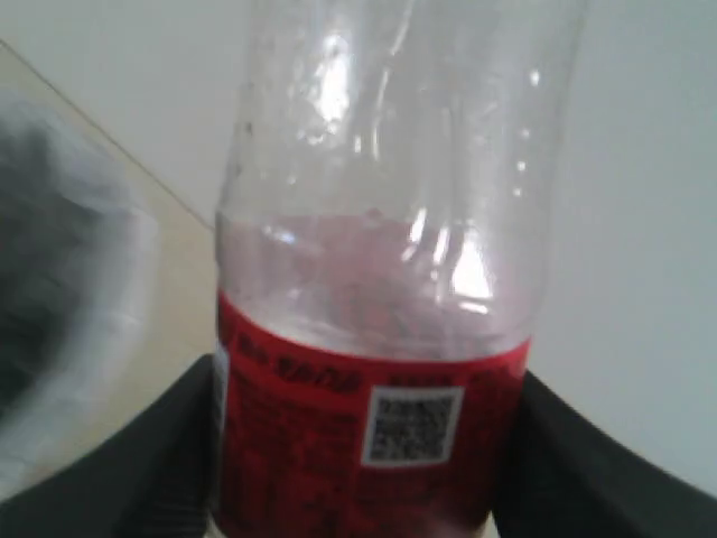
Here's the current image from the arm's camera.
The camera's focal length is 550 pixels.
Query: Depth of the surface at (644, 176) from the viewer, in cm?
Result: That's 31.7 cm.
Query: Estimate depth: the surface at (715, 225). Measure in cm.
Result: Approximately 31.1 cm.
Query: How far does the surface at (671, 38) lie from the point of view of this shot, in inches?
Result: Looks like 11.2 in.
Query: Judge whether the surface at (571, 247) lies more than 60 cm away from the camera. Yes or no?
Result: no
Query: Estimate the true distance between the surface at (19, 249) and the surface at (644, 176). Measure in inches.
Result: Around 12.8 in, point to point.
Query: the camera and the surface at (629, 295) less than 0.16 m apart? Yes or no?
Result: no
